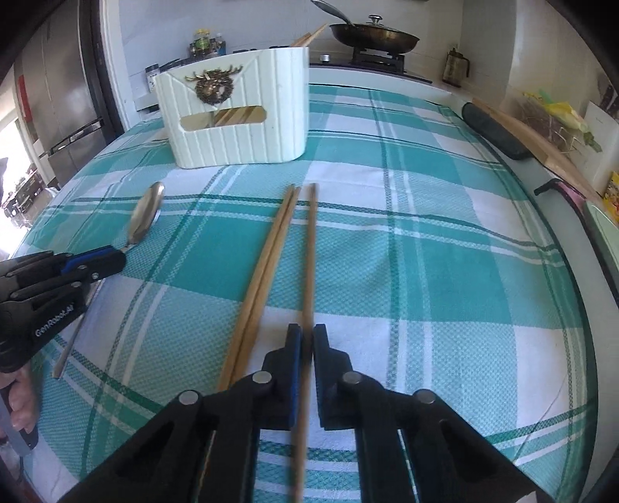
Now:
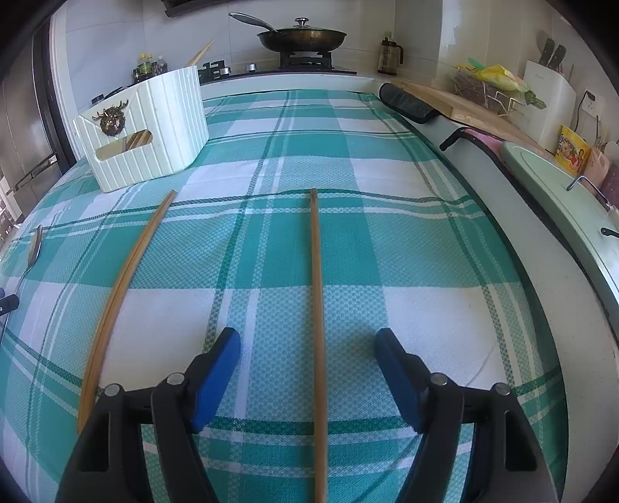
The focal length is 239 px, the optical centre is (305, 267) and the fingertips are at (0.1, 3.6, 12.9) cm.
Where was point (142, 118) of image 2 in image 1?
[257, 92]
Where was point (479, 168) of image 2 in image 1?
[566, 222]
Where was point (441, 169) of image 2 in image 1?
[532, 212]
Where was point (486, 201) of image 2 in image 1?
[567, 253]
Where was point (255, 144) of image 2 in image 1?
[368, 148]
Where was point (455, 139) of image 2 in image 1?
[548, 188]
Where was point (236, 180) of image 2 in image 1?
[369, 189]
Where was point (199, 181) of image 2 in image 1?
[323, 180]
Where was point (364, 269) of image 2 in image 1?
[502, 308]
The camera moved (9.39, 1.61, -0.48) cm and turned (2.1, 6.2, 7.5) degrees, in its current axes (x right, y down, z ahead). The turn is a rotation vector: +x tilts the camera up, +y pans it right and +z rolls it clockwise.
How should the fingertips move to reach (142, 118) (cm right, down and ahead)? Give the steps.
Match in image 1: (257, 92)
Lens distortion: too large to triangulate
Depth by eye ≈ 17.2 cm
Right of the camera ≈ -17.5 cm
Down from the camera ≈ -15.9 cm
From the fingertips = (right, down, depth) − fingertips = (-17.5, -15.9, 17.2) − (0.1, 3.6, 12.9) = (-17.6, -19.5, 4.3) cm
If I closed now, would that point be between the fingertips? no
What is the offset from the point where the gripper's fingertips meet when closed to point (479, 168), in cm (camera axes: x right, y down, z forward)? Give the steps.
Match in image 1: (566, 222)
Lens distortion: too large to triangulate
Depth by eye ≈ 16.8 cm
Right of the camera ≈ 16.7 cm
Down from the camera ≈ -9.5 cm
From the fingertips = (right, down, depth) − fingertips = (16.7, -9.5, 16.8) − (0.1, 3.6, 12.9) = (16.6, -13.1, 3.9) cm
If I closed now, would that point be between the fingertips? no
